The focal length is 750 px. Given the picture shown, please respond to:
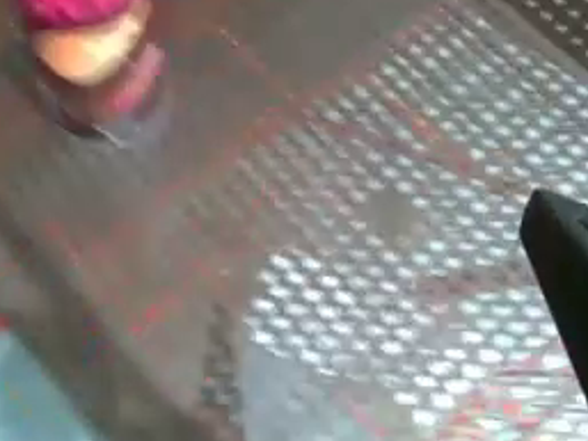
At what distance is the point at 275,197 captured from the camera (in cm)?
44.6

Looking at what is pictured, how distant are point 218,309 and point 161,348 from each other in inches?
1.52

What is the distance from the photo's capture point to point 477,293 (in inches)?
17.40

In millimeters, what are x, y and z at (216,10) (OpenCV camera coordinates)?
(-51, -136, 481)

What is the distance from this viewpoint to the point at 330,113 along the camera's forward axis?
0.472 metres

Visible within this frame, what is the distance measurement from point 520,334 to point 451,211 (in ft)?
0.263

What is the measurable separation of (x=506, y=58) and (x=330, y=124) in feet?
0.412

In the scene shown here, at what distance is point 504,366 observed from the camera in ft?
1.404

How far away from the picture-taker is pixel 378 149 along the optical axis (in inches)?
18.43

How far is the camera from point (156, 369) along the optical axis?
1.298 ft

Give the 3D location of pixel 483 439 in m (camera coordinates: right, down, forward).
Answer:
(0.099, 0.117, 0.411)

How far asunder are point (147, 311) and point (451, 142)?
214 mm

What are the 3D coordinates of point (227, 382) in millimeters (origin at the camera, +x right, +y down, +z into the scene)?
(-36, 88, 400)

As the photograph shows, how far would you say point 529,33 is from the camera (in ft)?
1.675

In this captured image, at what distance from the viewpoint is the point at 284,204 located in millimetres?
446

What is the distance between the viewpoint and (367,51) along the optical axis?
19.29 inches

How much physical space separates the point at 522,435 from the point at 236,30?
11.46 inches

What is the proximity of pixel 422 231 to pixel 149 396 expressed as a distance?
0.185 meters
